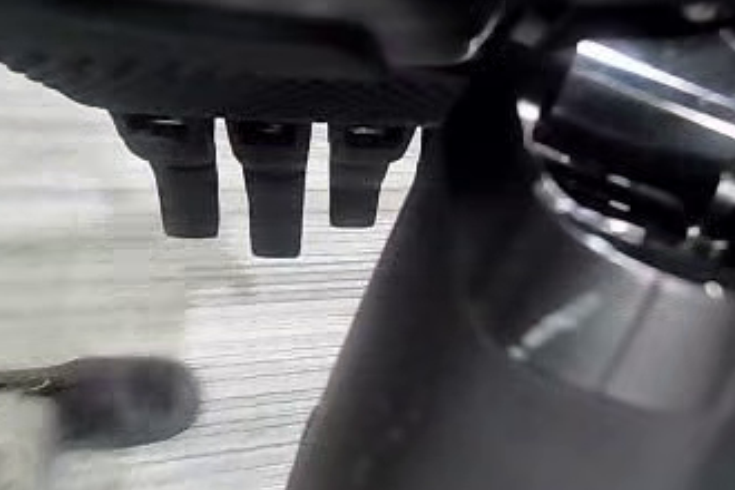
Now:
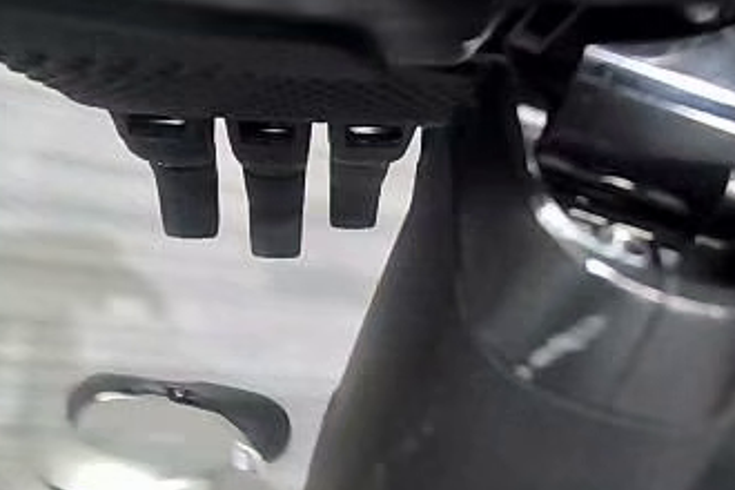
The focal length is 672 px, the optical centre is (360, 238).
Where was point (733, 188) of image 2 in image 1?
on the gripper
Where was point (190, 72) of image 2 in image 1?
on the gripper
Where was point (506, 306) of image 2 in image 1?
on the gripper
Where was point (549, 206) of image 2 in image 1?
moved
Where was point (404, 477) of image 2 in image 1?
on the gripper
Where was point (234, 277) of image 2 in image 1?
[165, 287]
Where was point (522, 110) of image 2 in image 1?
on the gripper
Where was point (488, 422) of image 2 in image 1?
on the gripper
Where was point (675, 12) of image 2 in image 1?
on the gripper
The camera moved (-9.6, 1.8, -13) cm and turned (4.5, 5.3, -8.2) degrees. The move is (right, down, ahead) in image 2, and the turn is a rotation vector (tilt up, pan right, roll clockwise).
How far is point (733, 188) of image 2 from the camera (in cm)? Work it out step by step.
Same point in image 1: it moves with the camera, so can't triangulate
Depth ≈ 6.8 cm
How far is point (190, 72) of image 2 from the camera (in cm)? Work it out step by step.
Same point in image 1: it moves with the camera, so can't triangulate
Depth ≈ 7.2 cm
